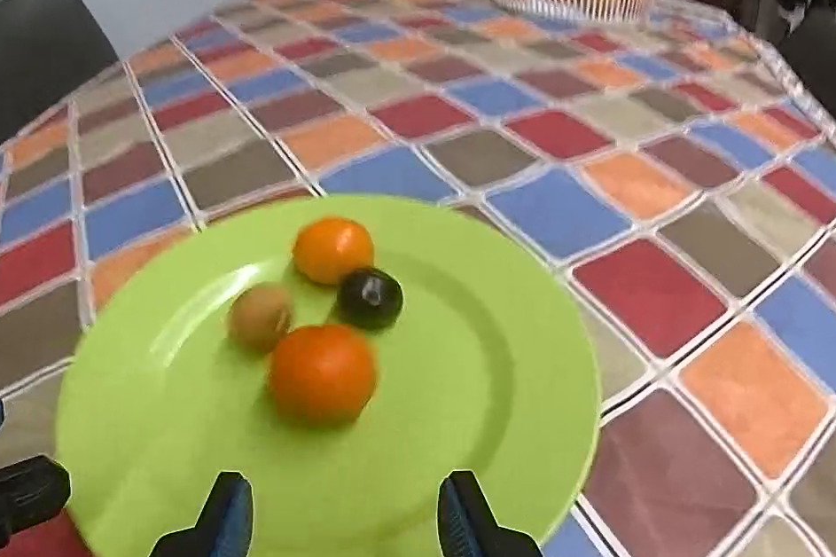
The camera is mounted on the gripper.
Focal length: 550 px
<question>Looking at a transparency of this image from its reverse side, is the tan round fruit at pixel (259, 316) to the right or left?</question>
<answer>Right.</answer>
<question>Would the green plate at pixel (177, 438) have to move rightward in the picture to reach its centre?</question>
<answer>Yes.</answer>
